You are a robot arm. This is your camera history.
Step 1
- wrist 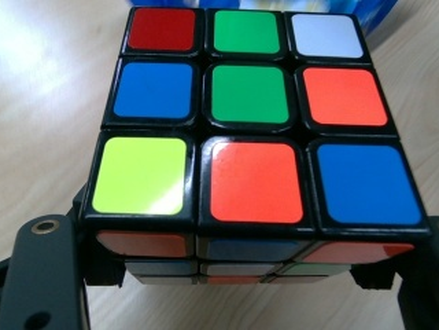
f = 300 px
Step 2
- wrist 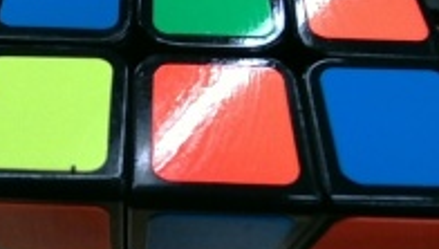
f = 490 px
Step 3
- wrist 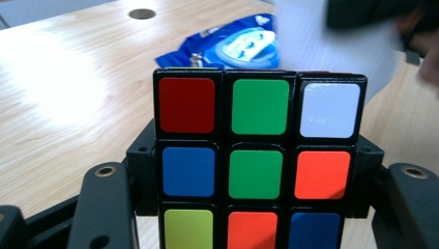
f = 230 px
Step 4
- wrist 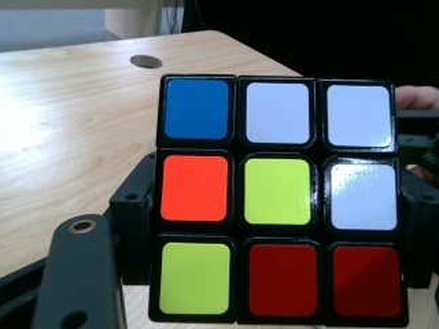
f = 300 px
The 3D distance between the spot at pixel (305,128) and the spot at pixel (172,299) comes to 5.6cm.
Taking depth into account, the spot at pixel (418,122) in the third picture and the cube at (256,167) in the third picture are 31.6cm apart.
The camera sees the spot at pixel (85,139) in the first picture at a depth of 16.6cm.
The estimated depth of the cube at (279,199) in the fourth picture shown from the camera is 7.7cm.
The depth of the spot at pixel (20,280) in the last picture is 6.7cm.
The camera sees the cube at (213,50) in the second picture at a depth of 6.9cm.
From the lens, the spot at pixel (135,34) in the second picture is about 6.9cm away.
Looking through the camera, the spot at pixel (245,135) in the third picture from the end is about 6.2cm away.
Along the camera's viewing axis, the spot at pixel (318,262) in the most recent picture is 7.2cm out.
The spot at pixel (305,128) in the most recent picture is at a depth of 7.9cm.
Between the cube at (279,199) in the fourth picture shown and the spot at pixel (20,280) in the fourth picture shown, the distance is 6.3cm.
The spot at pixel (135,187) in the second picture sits 5.6cm from the camera.
